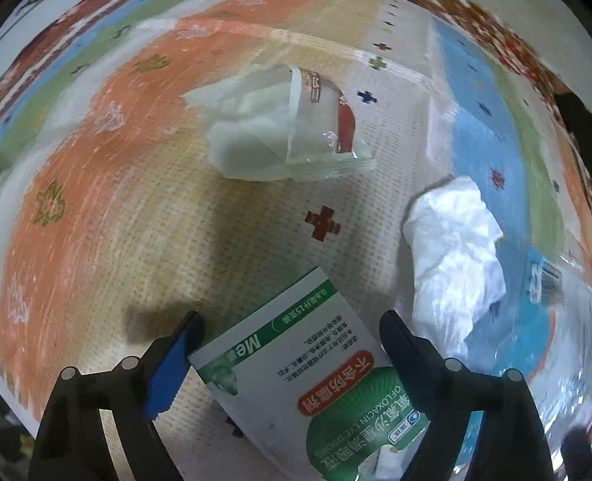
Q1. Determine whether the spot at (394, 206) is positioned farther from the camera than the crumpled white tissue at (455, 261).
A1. Yes

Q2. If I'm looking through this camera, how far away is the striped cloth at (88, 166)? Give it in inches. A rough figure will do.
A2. 5 in, roughly.

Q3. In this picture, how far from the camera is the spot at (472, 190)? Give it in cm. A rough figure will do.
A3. Roughly 13 cm from the viewpoint.

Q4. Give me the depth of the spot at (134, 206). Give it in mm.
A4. Somewhere near 120 mm.

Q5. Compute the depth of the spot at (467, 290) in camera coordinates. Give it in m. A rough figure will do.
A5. Approximately 0.11 m.

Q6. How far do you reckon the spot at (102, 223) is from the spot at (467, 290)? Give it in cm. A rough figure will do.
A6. It's about 22 cm.

